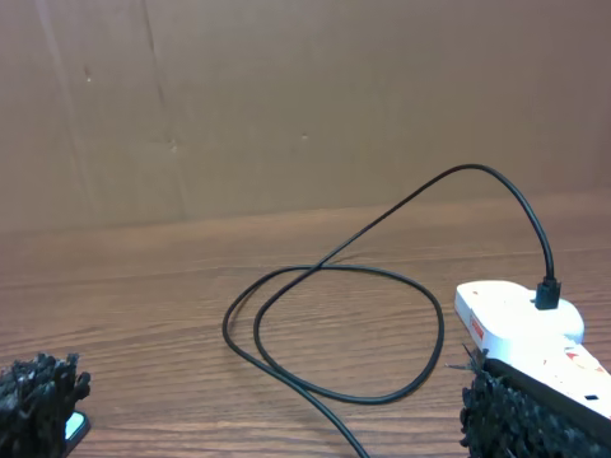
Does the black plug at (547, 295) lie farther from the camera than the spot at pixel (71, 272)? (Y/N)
N
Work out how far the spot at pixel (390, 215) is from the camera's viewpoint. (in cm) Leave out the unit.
58.3
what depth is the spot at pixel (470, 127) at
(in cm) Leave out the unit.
58.3
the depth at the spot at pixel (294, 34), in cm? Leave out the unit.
52.4
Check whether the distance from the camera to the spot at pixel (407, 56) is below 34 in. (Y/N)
Y
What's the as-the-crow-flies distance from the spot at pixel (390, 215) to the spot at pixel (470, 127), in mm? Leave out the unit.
163
